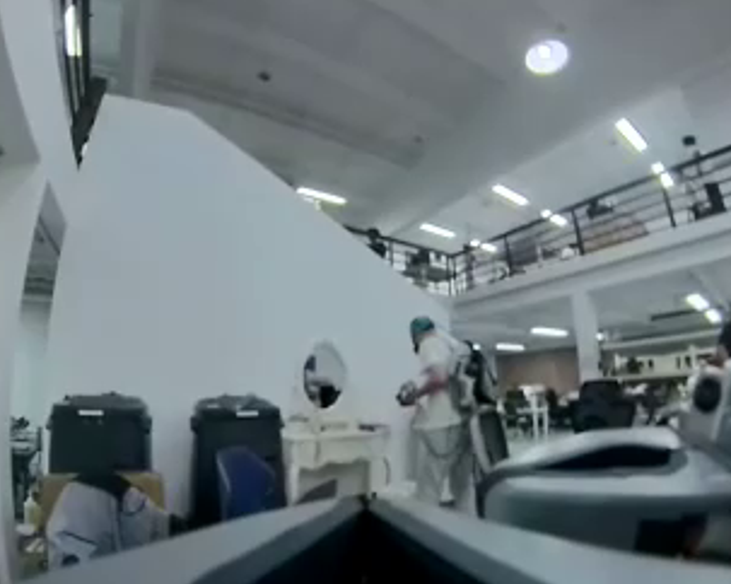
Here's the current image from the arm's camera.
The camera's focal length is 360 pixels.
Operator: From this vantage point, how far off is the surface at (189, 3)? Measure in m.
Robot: ~4.271 m.
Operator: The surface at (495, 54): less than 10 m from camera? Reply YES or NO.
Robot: YES.
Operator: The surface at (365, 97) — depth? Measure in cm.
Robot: ~653.1 cm.
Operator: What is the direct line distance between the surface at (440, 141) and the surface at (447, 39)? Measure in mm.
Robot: ~2677 mm.
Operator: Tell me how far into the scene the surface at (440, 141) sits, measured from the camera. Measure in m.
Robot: ~7.837 m.
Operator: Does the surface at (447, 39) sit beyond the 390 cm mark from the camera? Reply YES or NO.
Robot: YES.
